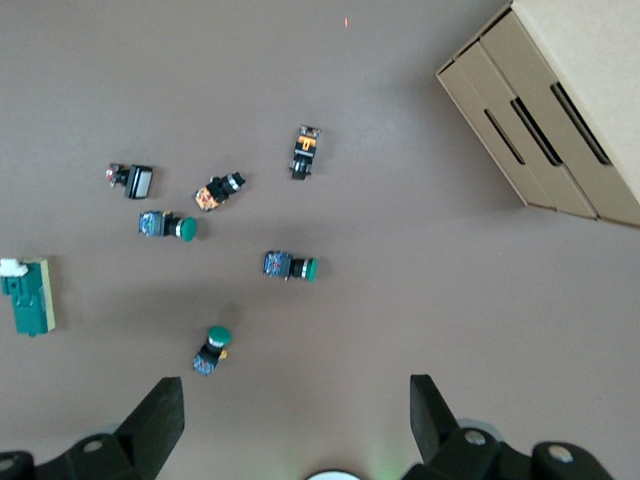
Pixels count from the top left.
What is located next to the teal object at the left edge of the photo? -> A white object is next to it, at its upper end.
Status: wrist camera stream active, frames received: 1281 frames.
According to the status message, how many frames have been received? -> 1281 frames
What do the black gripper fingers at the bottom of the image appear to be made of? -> Probably rigid plastic
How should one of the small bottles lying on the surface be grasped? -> Gently, around its sides
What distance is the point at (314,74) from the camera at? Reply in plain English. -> 22.1 inches.
